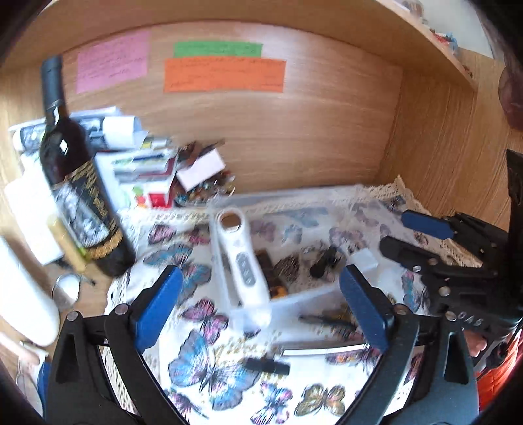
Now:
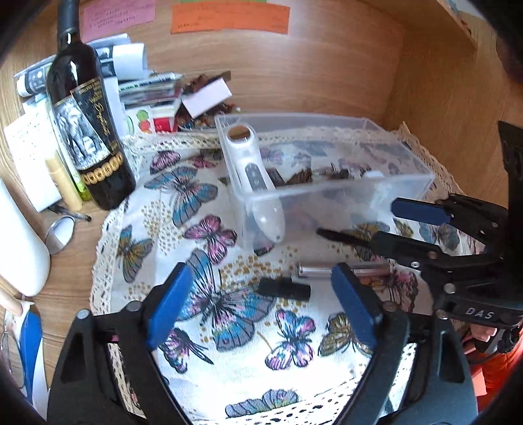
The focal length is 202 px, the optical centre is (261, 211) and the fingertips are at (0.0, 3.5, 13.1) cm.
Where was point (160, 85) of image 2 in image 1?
[152, 162]
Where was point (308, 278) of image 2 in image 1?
[290, 356]
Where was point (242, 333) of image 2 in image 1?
[232, 399]
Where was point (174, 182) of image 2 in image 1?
[171, 260]
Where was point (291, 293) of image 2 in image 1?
[274, 369]
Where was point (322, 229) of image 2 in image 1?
[304, 315]
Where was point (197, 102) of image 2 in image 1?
[190, 175]
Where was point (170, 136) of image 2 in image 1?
[166, 211]
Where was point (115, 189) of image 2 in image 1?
[116, 259]
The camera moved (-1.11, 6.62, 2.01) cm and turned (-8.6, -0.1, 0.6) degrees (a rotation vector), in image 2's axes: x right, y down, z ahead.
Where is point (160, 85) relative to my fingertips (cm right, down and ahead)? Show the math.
In image 1: (152, 162)
Lens distortion: too large to triangulate
Depth: about 19.5 cm
Right of the camera: about -13.0 cm
Down from the camera: about -16.2 cm
Offset = (right, down, depth) - fingertips = (-13.0, -16.2, 19.5) - (0.0, 3.5, 13.1) = (-13.0, -19.7, 6.4) cm
Between the fingers? no
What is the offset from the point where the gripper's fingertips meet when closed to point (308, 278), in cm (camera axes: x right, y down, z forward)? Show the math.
In image 1: (290, 356)
Lens distortion: too large to triangulate
Depth: about 17.1 cm
Right of the camera: about 4.2 cm
Down from the camera: about 6.0 cm
Offset = (right, down, depth) - fingertips = (4.2, 6.0, 17.1) - (0.0, 3.5, 13.1) = (4.2, 2.5, 4.0) cm
Between the fingers? no
